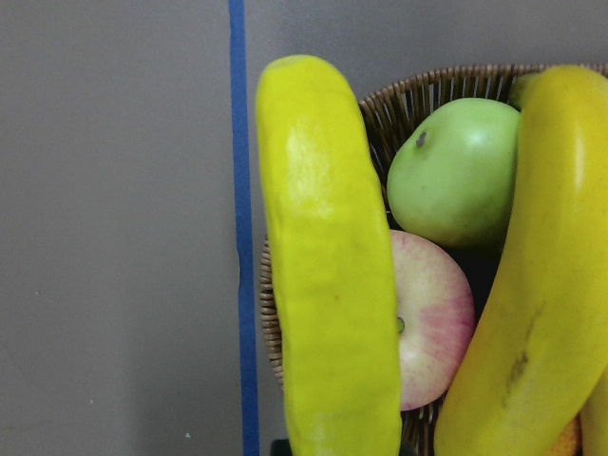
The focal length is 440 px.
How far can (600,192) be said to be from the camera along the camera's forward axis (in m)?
0.131

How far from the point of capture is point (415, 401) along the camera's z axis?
7.24 inches

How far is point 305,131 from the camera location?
0.125 metres

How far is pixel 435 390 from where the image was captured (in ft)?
0.601

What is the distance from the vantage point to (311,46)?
0.284m

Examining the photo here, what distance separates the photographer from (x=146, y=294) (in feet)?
0.926

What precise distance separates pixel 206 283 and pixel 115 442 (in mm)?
117

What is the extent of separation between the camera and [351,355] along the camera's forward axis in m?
0.126

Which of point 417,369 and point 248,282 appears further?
point 248,282

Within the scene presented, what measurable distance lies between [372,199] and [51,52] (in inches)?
10.94

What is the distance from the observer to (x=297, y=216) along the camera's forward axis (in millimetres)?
120

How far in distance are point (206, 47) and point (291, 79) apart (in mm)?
177

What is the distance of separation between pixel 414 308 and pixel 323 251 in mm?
80

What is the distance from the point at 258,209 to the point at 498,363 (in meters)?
0.172

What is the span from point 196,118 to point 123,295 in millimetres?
125

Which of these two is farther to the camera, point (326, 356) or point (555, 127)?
point (555, 127)

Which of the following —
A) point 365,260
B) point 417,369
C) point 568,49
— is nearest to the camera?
point 365,260

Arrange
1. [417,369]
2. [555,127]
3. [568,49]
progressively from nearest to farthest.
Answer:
1. [555,127]
2. [417,369]
3. [568,49]

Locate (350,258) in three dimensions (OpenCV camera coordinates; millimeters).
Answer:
(13, 9, 125)

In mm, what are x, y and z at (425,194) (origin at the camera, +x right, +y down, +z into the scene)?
(54, -14, 195)

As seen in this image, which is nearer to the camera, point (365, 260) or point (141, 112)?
point (365, 260)

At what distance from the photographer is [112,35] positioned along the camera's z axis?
0.292m

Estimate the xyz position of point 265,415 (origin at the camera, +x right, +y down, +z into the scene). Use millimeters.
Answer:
(-24, 118, 273)
